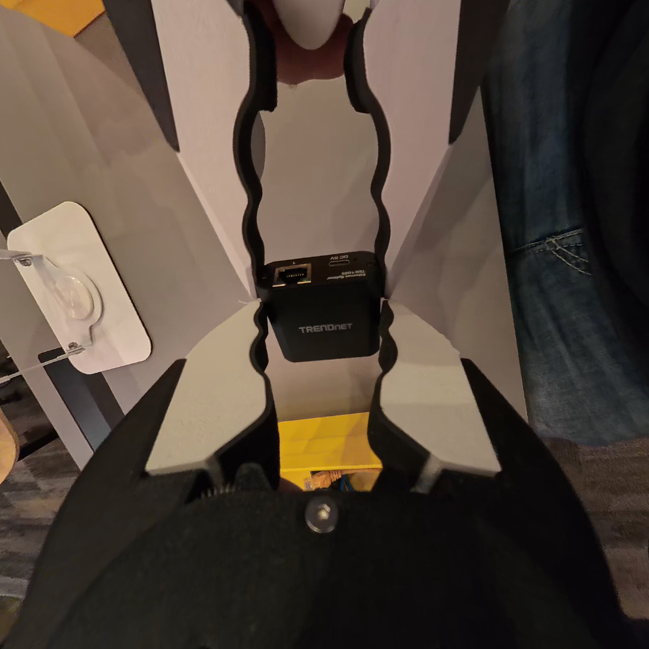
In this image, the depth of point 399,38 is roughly 7.2 cm.
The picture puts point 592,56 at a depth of 21.3 cm.
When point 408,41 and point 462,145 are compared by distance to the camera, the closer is point 408,41.
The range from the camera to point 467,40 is 7.2 cm.
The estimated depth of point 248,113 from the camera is 8.6 cm.
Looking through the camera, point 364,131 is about 25.7 cm away.
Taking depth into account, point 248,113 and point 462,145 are 23.6 cm apart.
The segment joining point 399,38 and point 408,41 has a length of 0.3 cm.
